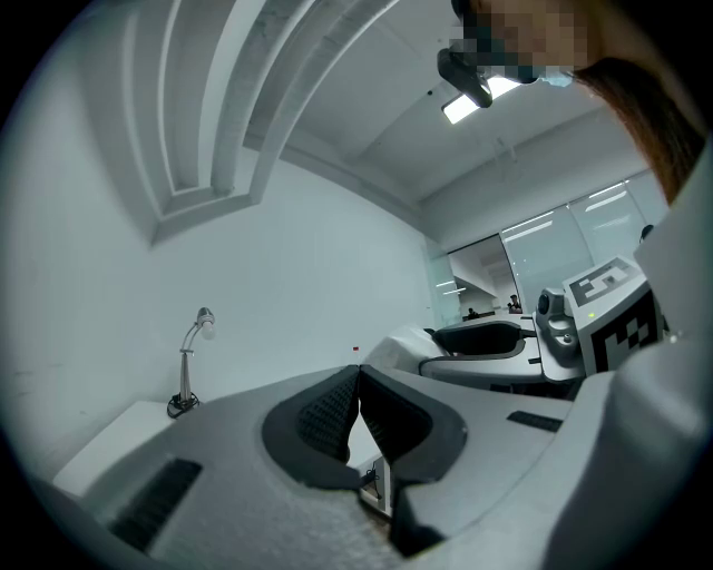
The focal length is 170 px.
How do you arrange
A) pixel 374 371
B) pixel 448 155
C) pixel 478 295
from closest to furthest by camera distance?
pixel 374 371, pixel 448 155, pixel 478 295

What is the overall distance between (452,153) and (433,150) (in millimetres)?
305

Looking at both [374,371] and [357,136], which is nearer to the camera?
[374,371]

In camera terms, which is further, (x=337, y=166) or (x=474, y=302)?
(x=474, y=302)

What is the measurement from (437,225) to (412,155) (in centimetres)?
118.8

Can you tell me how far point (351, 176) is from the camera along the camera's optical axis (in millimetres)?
1798

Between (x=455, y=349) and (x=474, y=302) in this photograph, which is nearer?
(x=455, y=349)

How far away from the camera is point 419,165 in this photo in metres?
2.13

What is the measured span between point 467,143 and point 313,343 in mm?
3028

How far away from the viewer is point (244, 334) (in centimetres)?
70.4

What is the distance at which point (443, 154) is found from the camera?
191.3cm

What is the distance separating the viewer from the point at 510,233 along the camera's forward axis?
1.81 meters

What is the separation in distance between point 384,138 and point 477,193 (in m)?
1.63

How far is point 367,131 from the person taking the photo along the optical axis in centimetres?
158.2

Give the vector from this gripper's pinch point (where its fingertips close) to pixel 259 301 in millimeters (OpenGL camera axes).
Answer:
(-510, -33, -678)

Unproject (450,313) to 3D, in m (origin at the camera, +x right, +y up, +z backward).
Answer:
(1.266, -0.397, -2.100)

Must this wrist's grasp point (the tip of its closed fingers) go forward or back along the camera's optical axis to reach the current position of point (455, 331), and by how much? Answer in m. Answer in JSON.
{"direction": "forward", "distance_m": 0.057}

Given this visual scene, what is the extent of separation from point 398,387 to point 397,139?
102.82 inches

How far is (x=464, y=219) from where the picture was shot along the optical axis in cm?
229.7

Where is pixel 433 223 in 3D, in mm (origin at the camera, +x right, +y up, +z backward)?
(1311, 1049, -2648)

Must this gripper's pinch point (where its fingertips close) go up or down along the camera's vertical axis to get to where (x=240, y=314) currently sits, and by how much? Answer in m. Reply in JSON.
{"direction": "down", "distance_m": 0.094}

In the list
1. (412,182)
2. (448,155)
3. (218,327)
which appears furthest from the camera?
(412,182)

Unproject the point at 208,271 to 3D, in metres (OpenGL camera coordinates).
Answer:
(-0.722, 0.064, -0.664)

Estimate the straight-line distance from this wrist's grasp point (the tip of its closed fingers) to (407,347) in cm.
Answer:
4.8

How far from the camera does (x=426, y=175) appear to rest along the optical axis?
2.30m

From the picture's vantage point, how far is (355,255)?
1.30m

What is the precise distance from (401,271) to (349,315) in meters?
0.81
